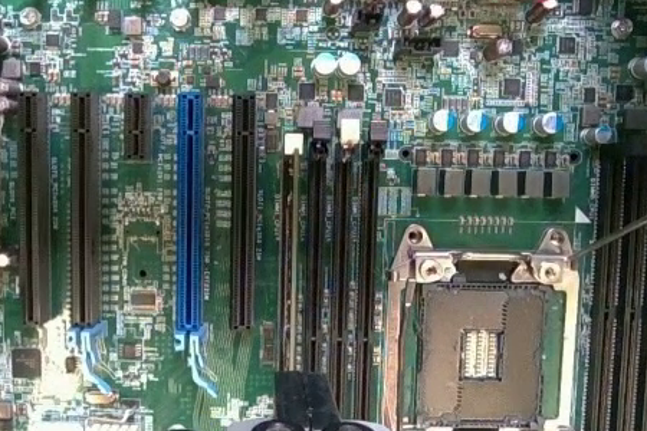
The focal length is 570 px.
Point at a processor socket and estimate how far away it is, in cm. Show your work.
Pixel: (485, 359)
Opposite edges: (480, 425), (486, 284)
Size in the image = √((486 − 480)² + (425 − 284)²) = 141 px
Real size ≈ 5.7 cm
Depth = focal length × real size ÷ size in the image = 570 × 5.7 ÷ 141 = 23.0 cm
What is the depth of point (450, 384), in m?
0.22
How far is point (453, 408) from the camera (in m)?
0.22
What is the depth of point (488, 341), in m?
0.22
